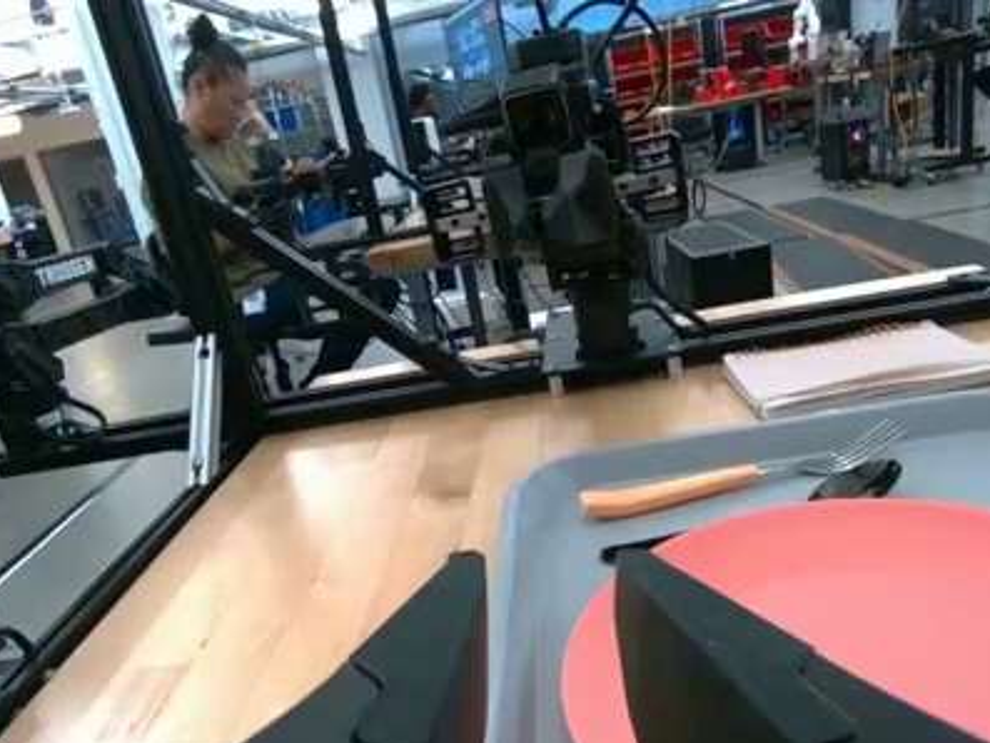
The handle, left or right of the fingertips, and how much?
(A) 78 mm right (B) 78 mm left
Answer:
(A) 78 mm right
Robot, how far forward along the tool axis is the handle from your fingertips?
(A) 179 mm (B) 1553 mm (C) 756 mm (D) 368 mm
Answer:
(D) 368 mm
